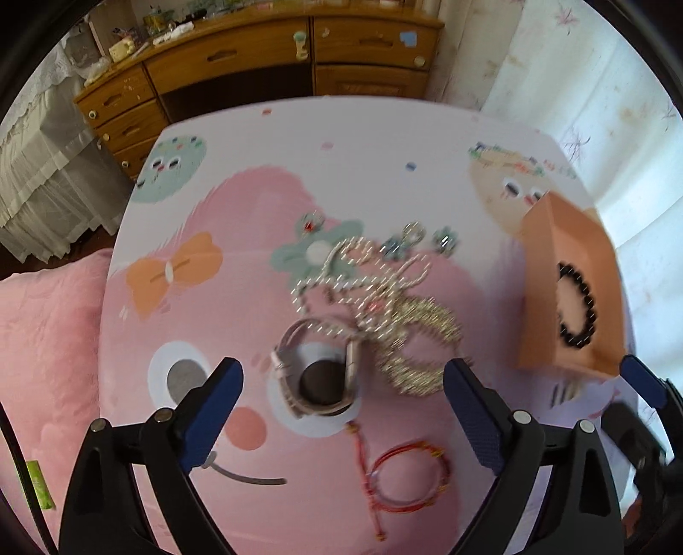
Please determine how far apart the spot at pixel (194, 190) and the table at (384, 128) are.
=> Estimated: 226 millimetres.
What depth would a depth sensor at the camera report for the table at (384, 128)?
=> The depth is 266 millimetres.
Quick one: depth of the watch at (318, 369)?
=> Approximately 182 millimetres.
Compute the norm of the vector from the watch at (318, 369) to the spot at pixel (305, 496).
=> 103 millimetres
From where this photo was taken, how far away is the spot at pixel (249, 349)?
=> Maybe 185 millimetres.
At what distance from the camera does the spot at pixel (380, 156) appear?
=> Close to 250 millimetres.
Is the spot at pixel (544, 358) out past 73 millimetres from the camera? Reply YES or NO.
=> YES
